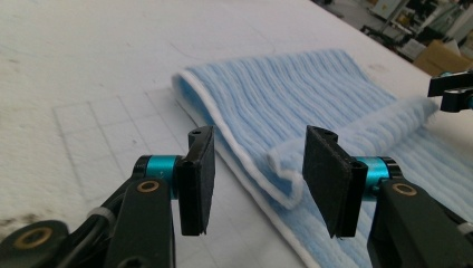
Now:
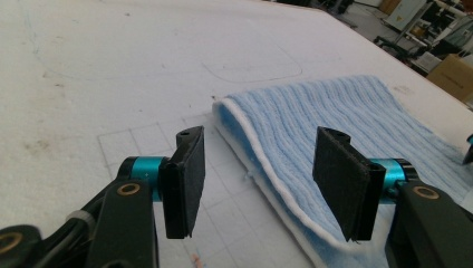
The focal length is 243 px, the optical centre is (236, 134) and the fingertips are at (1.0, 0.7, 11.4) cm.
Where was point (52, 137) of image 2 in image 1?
[3, 109]
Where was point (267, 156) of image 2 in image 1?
[227, 122]
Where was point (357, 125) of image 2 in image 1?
[323, 95]
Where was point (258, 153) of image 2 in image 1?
[216, 119]
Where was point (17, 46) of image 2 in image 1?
out of view
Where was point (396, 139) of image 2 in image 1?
[361, 106]
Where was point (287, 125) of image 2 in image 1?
[249, 95]
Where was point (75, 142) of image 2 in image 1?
[28, 113]
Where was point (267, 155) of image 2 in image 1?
[226, 122]
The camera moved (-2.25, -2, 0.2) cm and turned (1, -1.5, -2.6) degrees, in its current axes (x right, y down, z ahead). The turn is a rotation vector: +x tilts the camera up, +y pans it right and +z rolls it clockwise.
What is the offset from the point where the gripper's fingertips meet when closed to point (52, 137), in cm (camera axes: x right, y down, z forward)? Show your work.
Same point in image 1: (3, 109)
Lens distortion: small
With the camera's turn undone = (3, 109) rotated by (-1, 1.5, 2.6) degrees = (17, 104)
Parallax in x = 17 - 52 = -35 px
Pixels from centre = 17 - 236 = -219 px
Depth = (focal length · move right - pixels from centre · move ahead) / parallax = (243 · (-2.25) - (-219) · 0.2) / (-35) = (-546.75 - (-43.8)) / (-35) = -502.95 / (-35) = 14.4 cm
Right of the camera = (x - centre x) · depth / focal length = (52 - 236) · 14.4 / 243 = -10.9 cm
Down from the camera = (y - centre y) · depth / focal length = (137 - 134) · 14.4 / 243 = 0.2 cm
Offset = (right, down, depth) - fingertips = (-10.9, 0.2, 14.4) - (1.0, 0.7, 11.4) = (-11.9, -0.5, 3.0) cm
If I closed now, would that point be between the fingertips? no
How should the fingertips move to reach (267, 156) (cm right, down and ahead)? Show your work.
Same point in image 1: (227, 122)
Lens distortion: small
With the camera's turn undone = (227, 122) rotated by (-1, 1.5, 2.6) degrees = (234, 126)
Parallax in x = 234 - 267 = -33 px
Pixels from centre = 234 - 236 = -2 px
Depth = (focal length · move right - pixels from centre · move ahead) / parallax = (243 · (-2.25) - (-2) · 0.2) / (-33) = (-546.75 - (-0.4)) / (-33) = -546.35 / (-33) = 16.6 cm
Right of the camera = (x - centre x) · depth / focal length = (267 - 236) · 16.6 / 243 = 2.1 cm
Down from the camera = (y - centre y) · depth / focal length = (156 - 134) · 16.6 / 243 = 1.5 cm
Offset = (right, down, depth) - fingertips = (2.1, 1.5, 16.6) - (1.0, 0.7, 11.4) = (1.1, 0.8, 5.2) cm
If I closed now, would that point be between the fingertips? no
